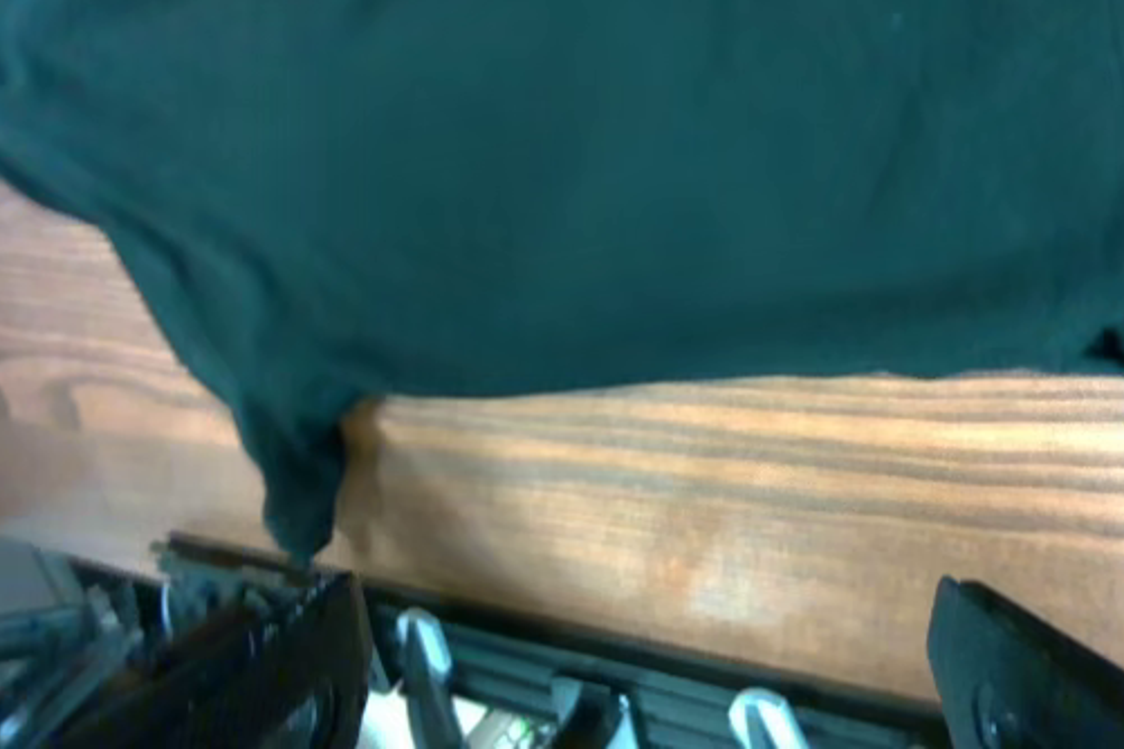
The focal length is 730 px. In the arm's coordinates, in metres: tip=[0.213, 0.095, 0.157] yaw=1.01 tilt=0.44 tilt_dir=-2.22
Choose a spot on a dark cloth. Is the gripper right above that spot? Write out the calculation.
Dark cloth: pixel (461, 167)
Where the gripper would land: (885, 277)
Error right in the image ≈ -0.172 m
Error up in the image ≈ 0.022 m
Image right, in the arm's axes = (cos(yaw), sin(yaw)) = (cos(1.01), sin(1.01)) = (0.532, 0.847)
Image up, in the arm's axes = (-sin(yaw), cos(yaw)) = (-0.847, 0.532)
Move = error right × image right + error up × image up = -0.172 × (0.532, 0.847) + 0.022 × (-0.847, 0.532) = (-0.110, -0.134) m
New position = tip + move = (0.213, 0.095) + (-0.110, -0.134) = (0.103, -0.039) m
Distance to move = √((-0.110)² + (-0.134)²) = 0.173 m
Lined up (within 0.02 m)? 0.173 ≥ 0.02, so no
